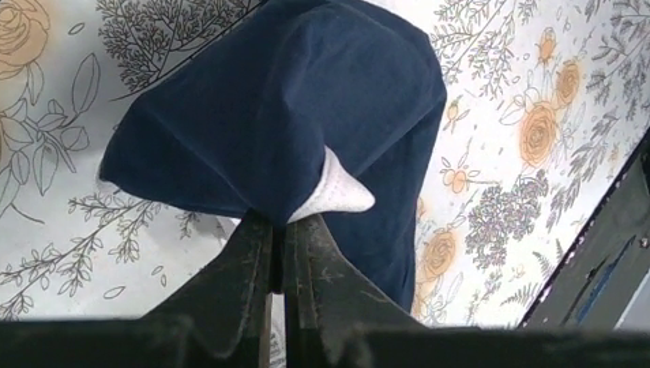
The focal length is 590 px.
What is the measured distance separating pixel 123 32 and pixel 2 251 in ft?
0.272

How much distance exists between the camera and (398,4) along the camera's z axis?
0.272m

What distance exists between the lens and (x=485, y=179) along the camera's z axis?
0.349 m

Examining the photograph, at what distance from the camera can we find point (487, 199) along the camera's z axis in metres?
0.355

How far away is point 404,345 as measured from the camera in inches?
1.31

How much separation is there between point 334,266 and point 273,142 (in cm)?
3.9

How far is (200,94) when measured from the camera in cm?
13.7

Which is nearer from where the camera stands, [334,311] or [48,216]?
[334,311]

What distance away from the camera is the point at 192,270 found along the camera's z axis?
23.6 centimetres

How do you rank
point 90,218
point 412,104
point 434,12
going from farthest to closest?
point 434,12
point 90,218
point 412,104

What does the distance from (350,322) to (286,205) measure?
5.2 cm

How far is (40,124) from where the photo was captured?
185mm

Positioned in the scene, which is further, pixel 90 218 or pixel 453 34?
pixel 453 34

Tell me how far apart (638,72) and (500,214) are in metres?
0.176

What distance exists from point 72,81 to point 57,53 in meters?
0.010

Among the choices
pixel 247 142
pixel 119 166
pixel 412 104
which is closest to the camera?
pixel 247 142

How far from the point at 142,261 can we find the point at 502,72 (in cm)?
22.5

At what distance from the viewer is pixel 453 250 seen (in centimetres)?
34.6

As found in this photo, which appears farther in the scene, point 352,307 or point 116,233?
point 116,233

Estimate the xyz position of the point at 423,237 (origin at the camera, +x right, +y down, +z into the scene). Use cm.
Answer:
(5.3, 2.9, 32.5)

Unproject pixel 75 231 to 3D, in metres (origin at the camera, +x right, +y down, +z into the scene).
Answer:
(-0.087, 0.016, 0.201)

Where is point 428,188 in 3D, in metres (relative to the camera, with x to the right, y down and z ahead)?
(0.055, 0.002, 0.318)

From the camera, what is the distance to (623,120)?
17.48 inches
